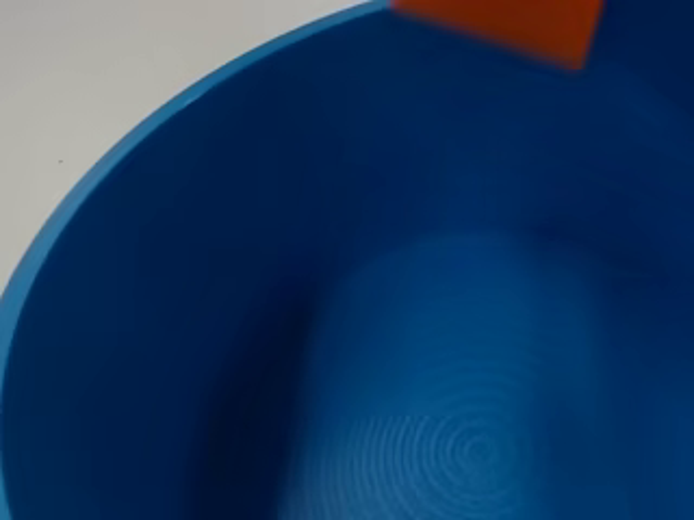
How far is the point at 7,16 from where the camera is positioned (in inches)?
17.47

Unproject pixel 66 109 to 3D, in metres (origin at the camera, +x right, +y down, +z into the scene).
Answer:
(-0.154, -0.082, 0.360)

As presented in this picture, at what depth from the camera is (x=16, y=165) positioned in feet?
1.105

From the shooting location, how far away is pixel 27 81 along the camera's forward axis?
0.387m

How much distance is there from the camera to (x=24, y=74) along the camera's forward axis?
39.2cm

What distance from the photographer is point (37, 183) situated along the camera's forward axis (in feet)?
1.067

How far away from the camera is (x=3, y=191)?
1.066 feet

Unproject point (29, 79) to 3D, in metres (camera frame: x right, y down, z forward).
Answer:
(-0.187, -0.106, 0.387)

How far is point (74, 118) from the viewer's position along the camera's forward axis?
354 millimetres

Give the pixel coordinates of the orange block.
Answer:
(499, 27)

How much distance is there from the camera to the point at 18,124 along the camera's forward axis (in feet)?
1.182
